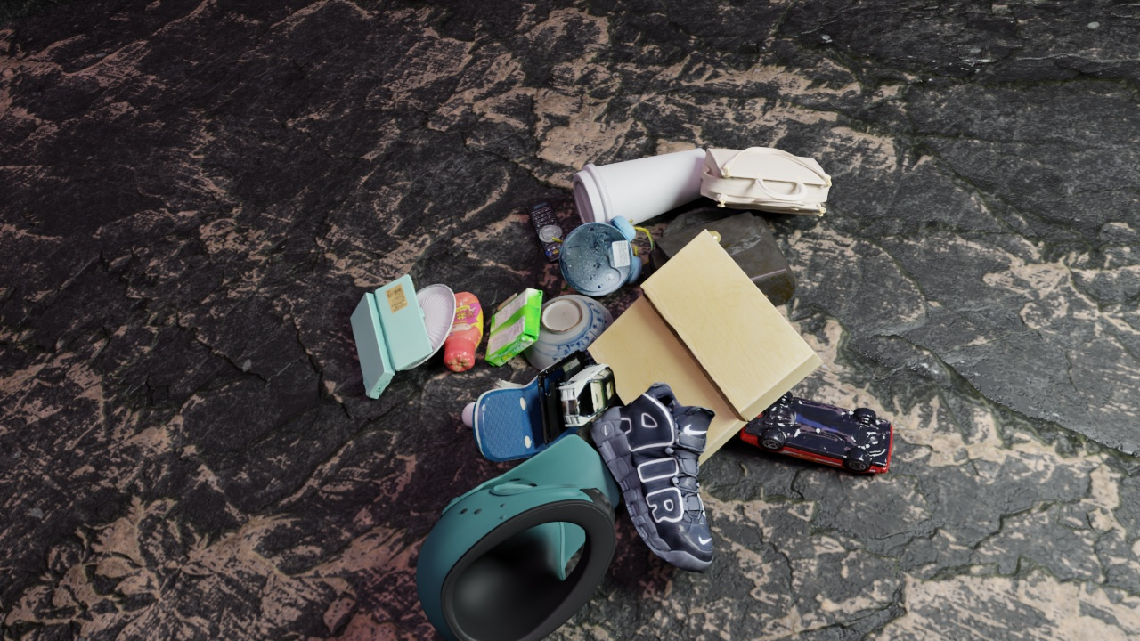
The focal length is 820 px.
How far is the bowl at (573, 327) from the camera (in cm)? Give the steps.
Edge pixels: (523, 352), (609, 311)
Real span ≈ 14.8 cm
Apparent span = sqrt((609 - 523)^2 + (352 - 311)^2) = 95 px
Distance = focal length * real span / apparent span = 820 * 14.8 / 95 = 127.7 cm
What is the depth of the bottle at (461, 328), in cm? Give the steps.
Edge pixels: (472, 293), (456, 372)
Real span ≈ 12.9 cm
Apparent span = sqrt((472 - 456)^2 + (372 - 293)^2) = 81 px
Distance = focal length * real span / apparent span = 820 * 12.9 / 81 = 130.6 cm
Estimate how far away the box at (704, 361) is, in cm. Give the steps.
Edge pixels: (643, 281), (759, 414)
Real span ≈ 24.3 cm
Apparent span = sqrt((759 - 643)^2 + (414 - 281)^2) = 176 px
Distance = focal length * real span / apparent span = 820 * 24.3 / 176 = 113.2 cm
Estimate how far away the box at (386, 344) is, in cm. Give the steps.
Edge pixels: (408, 275), (371, 398)
Real span ≈ 20.9 cm
Apparent span = sqrt((408 - 371)^2 + (398 - 275)^2) = 128 px
Distance = focal length * real span / apparent span = 820 * 20.9 / 128 = 133.9 cm
